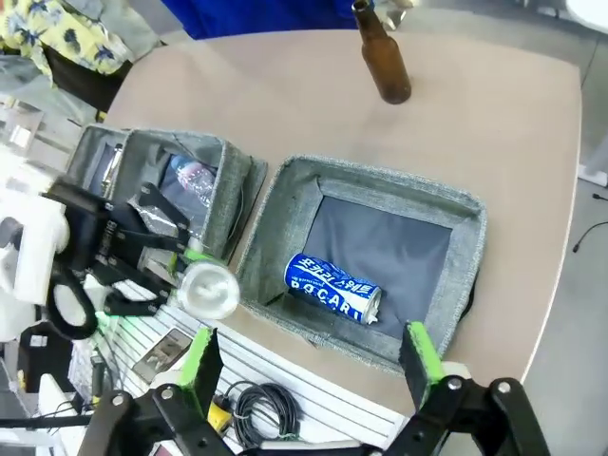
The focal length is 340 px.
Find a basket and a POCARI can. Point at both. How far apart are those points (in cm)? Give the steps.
Basket: at (375, 180), depth ~ 43.4 cm
POCARI can: at (332, 286), depth ~ 43.9 cm
Offset across the image ~ 14.8 cm
Depth offset = 43.9 - 43.4 = 0.5 cm
Total distance = sqrt(offset across the image**2 + depth offset**2) = sqrt(14.8**2 + 0.5**2) = 14.8 cm
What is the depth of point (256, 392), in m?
0.63
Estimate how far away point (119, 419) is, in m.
0.08
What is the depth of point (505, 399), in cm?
8.2
